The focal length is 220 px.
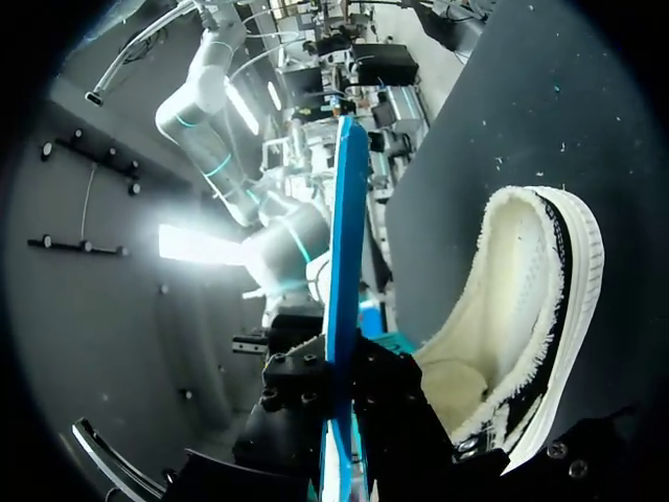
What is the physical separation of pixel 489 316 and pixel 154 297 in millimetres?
2862

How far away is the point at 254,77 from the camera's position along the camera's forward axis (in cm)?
351.2

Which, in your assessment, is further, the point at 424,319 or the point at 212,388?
the point at 212,388

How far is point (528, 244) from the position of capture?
0.10m

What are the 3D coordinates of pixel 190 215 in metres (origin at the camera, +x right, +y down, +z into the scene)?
(-2.069, -0.562, 2.516)

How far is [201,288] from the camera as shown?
274.3 centimetres

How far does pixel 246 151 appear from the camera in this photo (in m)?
3.85

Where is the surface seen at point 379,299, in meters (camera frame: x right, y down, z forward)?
(0.247, 0.268, 1.350)

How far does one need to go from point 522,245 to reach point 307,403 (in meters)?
0.15

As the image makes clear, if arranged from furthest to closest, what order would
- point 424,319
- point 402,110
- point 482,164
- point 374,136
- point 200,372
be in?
point 200,372 → point 374,136 → point 402,110 → point 424,319 → point 482,164

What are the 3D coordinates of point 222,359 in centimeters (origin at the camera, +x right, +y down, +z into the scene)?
(-191.9, 166.5, 294.1)

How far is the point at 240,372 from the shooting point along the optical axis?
335.0 cm

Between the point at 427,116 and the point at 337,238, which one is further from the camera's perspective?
the point at 427,116

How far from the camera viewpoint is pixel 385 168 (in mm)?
3000

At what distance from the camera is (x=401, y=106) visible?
1498mm

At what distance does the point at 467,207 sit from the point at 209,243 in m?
2.59

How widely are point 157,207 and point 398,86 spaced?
2887 mm

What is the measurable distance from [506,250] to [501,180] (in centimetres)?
6.9

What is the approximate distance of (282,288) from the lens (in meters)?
0.36

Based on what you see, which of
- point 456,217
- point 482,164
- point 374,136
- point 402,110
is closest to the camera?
point 482,164

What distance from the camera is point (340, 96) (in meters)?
1.82

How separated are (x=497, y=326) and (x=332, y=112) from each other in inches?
107.98

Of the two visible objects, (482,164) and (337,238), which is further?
(482,164)
